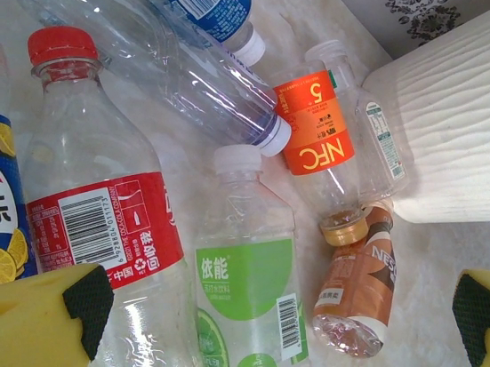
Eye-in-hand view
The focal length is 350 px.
Printing this photo line by line beginning at the top, would the red-labelled bottle at (98, 225) start printing earlier than the green-labelled bottle at (245, 283)?
Options: yes | no
yes
From the viewpoint of someone looking back toward the camera, is the green-labelled bottle at (245, 283) right of the red-labelled bottle at (98, 225)?
Options: no | yes
no
In a camera frame with z pointing forward, is the z-offset from the red-labelled bottle at (98, 225) to the brown-labelled bottle at (360, 283) positive or negative?
Options: positive | negative
positive
To bring the red-labelled bottle at (98, 225) and the gripper together by moving only the red-labelled bottle at (98, 225), which way should it go in the camera view: right or left?
Options: right | left
right
Which way, right or left, should you tell someone standing in front of the camera and facing it to turn so the brown-labelled bottle at (360, 283) is straight ahead?
Options: left | right
left
If the brown-labelled bottle at (360, 283) should be pushed toward the green-labelled bottle at (245, 283), do the fingers go on its left or right side in the camera image?
Options: right | left
right
